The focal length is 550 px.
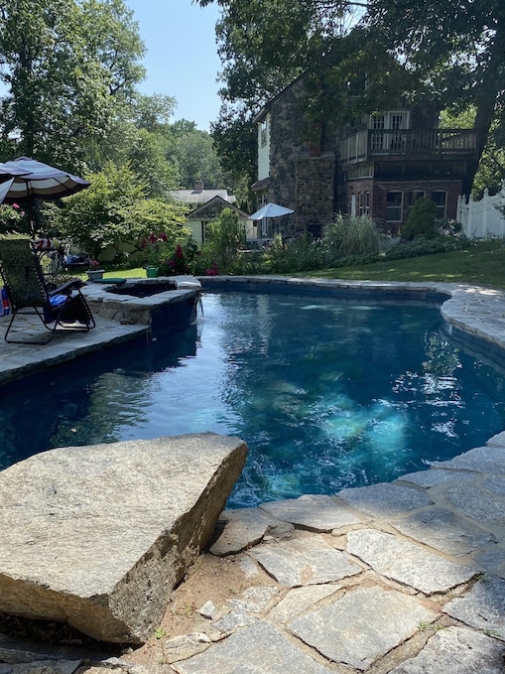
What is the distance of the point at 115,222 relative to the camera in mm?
17811

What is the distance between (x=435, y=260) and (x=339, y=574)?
15.5 metres

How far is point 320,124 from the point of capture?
2321 cm

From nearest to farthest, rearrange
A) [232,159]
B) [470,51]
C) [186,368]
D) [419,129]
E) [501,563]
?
1. [501,563]
2. [186,368]
3. [470,51]
4. [419,129]
5. [232,159]

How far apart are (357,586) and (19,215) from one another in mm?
17893

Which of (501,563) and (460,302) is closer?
(501,563)

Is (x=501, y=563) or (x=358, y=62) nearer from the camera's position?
(x=501, y=563)

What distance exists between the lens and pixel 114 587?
5.71 feet

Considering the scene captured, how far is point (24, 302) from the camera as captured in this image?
7228 millimetres

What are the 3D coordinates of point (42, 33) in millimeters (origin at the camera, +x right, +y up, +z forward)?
(-9013, 12996, 23523)

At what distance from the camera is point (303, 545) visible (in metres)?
2.61

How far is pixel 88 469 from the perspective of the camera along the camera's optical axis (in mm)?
2489

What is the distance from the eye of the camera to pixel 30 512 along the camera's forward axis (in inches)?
85.4

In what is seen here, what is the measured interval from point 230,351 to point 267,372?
130 cm

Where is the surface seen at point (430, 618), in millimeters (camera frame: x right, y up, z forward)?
(658, -1046, 2043)

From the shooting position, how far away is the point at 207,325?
10.4 metres

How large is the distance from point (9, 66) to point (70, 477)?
88.6 feet

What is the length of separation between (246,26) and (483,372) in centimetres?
1620

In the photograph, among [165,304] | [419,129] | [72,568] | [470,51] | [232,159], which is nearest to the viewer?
[72,568]

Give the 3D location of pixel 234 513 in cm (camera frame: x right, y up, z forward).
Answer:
(-10, -96, 296)

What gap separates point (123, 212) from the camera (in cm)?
1751

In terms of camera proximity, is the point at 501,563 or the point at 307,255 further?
the point at 307,255

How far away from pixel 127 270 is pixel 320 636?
51.1ft
